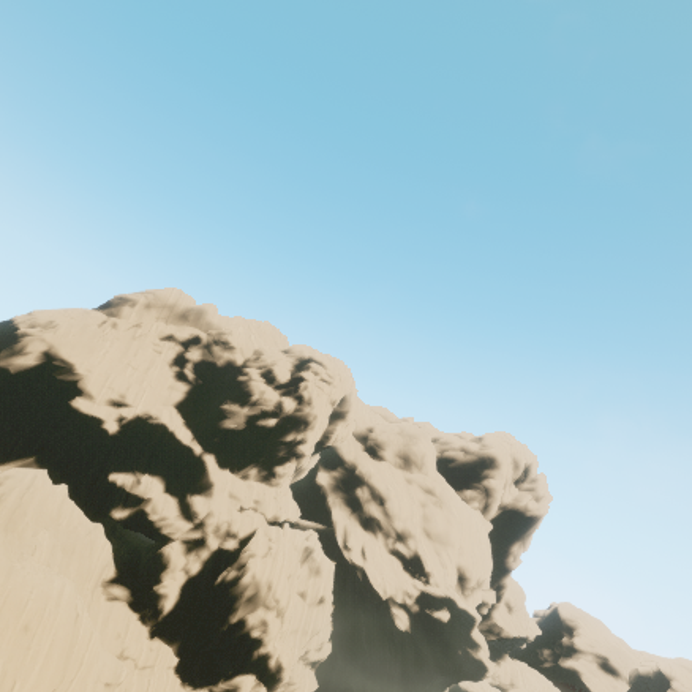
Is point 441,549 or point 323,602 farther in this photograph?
point 441,549

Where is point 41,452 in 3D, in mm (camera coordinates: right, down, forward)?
(-29635, 10242, 49876)

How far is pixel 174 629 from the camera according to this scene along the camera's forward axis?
4588 centimetres

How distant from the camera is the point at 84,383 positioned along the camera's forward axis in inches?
2041

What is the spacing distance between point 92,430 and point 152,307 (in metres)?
20.1

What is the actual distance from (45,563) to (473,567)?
56.2 metres

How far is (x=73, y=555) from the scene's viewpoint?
4094 cm

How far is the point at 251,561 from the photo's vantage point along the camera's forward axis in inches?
1919

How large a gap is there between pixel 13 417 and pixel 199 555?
22.6 m

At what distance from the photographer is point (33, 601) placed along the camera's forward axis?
97.7ft

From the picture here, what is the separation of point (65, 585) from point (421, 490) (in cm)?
5538

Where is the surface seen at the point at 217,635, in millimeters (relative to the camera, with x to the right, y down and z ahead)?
(-11652, 25837, 48088)

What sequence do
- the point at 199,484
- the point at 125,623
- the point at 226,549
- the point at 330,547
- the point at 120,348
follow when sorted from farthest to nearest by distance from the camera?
the point at 330,547, the point at 120,348, the point at 199,484, the point at 226,549, the point at 125,623

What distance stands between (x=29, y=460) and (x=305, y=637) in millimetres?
33153

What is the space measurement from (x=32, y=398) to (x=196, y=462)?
57.3 feet

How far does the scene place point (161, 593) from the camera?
45.4m

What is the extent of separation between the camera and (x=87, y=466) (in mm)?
50582

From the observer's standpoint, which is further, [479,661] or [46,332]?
[479,661]

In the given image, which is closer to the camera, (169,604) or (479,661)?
(169,604)

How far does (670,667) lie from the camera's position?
8349 centimetres

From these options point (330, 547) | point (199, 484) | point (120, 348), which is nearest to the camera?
point (199, 484)

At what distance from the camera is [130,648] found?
137 ft

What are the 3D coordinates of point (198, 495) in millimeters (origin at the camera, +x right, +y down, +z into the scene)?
(-14728, 14645, 51628)
